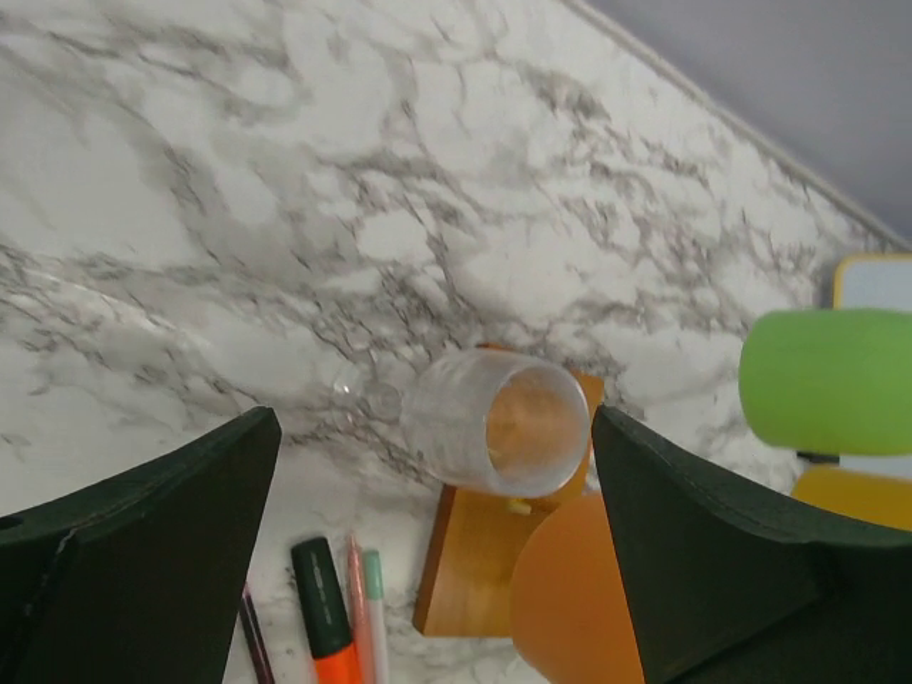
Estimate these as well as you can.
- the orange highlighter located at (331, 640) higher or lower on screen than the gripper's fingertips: Lower.
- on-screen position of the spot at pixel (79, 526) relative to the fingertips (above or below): Below.
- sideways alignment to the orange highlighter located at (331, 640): 7.7 cm to the left.
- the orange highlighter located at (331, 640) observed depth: 35.8 cm.
